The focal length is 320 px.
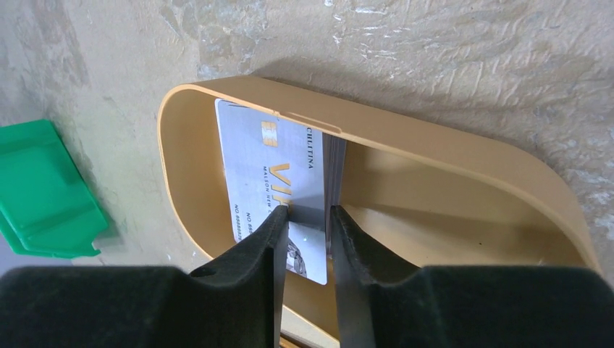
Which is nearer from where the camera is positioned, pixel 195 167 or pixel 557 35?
pixel 557 35

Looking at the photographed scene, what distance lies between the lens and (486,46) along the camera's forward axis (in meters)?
0.11

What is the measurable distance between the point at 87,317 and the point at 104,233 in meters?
0.46

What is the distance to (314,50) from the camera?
14.4 cm

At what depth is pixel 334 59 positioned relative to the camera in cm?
14.1

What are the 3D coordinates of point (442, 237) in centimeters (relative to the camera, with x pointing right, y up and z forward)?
(5.7, -2.6, 13.9)

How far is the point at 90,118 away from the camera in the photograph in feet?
1.00

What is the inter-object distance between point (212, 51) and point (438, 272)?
7.21 inches

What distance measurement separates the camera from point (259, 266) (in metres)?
0.08

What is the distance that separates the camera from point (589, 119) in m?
0.10

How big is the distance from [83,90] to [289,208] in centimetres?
26.9

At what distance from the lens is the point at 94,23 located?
240 mm

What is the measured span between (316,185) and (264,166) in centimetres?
2.8

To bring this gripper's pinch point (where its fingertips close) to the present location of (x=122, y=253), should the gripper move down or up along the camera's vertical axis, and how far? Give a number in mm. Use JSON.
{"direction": "down", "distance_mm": 81}

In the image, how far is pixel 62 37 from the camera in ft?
0.91

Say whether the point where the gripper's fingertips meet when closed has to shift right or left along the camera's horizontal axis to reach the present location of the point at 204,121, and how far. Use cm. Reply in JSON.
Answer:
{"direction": "left", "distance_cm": 5.8}

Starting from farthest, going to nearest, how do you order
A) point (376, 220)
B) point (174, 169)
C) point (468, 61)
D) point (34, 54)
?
point (34, 54)
point (174, 169)
point (376, 220)
point (468, 61)

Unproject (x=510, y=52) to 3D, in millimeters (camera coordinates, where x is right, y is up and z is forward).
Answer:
(66, 42, 104)

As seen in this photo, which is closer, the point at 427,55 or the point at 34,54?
the point at 427,55

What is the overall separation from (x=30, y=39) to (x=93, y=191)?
17.1 cm

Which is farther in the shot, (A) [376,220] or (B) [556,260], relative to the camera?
(A) [376,220]

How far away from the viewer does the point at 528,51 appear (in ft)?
0.33

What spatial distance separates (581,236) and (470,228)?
0.179 ft

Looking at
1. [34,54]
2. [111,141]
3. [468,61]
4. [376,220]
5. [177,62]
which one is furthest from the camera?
[34,54]

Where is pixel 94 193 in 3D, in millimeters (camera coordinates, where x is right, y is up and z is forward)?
(-266, -18, 379)

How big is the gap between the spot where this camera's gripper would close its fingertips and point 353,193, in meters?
0.03

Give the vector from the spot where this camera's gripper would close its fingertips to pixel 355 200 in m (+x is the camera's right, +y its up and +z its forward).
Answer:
(0.023, 0.005, 0.009)
